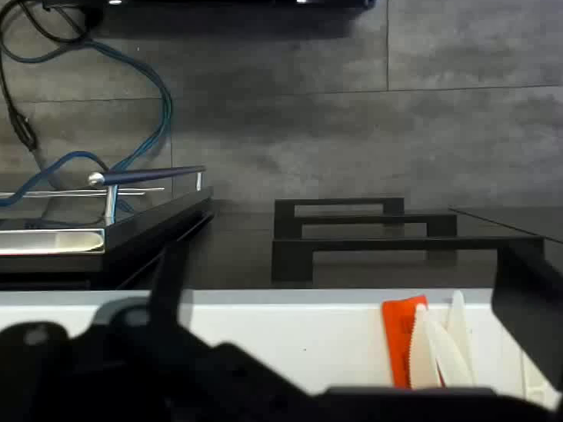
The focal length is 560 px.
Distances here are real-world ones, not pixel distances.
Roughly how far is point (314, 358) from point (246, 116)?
92.3 cm

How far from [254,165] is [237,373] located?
45.29 inches

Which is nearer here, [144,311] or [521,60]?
[144,311]

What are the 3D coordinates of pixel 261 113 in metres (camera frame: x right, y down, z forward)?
(-0.046, -0.212, 1.224)

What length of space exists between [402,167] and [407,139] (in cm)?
6.1

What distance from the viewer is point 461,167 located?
1237 mm

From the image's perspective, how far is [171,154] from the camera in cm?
123.2

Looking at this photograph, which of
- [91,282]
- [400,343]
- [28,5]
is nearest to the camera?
[400,343]

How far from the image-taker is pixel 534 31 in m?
1.221

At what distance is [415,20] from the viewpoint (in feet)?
3.985

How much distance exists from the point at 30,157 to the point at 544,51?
1.139 m

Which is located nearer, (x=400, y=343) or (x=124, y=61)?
(x=400, y=343)

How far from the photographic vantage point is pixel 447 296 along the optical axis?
1.183 feet

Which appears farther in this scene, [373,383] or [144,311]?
[373,383]

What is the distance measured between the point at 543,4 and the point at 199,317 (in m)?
1.157

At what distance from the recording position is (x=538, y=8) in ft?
3.991

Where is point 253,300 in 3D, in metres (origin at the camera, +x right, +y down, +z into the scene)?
(-0.018, 0.057, 0.362)

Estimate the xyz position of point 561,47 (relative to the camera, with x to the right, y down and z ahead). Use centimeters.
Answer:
(58.0, -34.2, 122.5)

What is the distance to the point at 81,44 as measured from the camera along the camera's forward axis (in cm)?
121.0

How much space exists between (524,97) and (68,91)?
98.3 cm

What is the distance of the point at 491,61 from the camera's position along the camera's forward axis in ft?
4.020

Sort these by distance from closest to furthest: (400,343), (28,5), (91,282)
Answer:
1. (400,343)
2. (91,282)
3. (28,5)

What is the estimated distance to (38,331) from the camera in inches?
4.07
